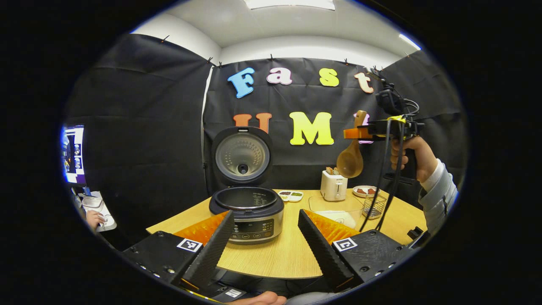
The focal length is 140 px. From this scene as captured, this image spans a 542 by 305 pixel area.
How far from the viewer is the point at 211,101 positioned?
102.9 centimetres

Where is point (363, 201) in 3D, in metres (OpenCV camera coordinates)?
(0.499, 0.291, 0.560)

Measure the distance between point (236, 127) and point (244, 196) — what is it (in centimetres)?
28.5

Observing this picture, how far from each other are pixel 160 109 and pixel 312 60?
1.348 metres

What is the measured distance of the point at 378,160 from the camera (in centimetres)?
79.8

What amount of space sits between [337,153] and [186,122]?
1.206 metres

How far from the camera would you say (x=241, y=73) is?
102.3cm

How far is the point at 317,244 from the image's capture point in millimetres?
81

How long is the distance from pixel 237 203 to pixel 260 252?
22.7 centimetres

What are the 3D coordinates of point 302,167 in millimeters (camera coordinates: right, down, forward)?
(236, 117, 980)

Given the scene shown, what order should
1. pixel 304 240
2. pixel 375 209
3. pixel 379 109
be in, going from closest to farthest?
pixel 304 240 → pixel 375 209 → pixel 379 109

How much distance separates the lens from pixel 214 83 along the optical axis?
102.6 centimetres

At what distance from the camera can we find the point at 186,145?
2.984ft

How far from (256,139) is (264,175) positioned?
0.513 feet

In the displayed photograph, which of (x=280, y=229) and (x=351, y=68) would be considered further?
(x=351, y=68)

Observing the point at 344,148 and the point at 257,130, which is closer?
the point at 257,130

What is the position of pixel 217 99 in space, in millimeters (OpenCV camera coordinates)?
(-467, -540, 1033)

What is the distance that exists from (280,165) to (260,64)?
1068 millimetres

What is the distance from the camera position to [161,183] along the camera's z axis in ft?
2.341

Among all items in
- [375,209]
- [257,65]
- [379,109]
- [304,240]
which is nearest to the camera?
[304,240]

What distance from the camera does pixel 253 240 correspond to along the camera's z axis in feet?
0.987

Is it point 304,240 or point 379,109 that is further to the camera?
point 379,109

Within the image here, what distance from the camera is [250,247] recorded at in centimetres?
30.0
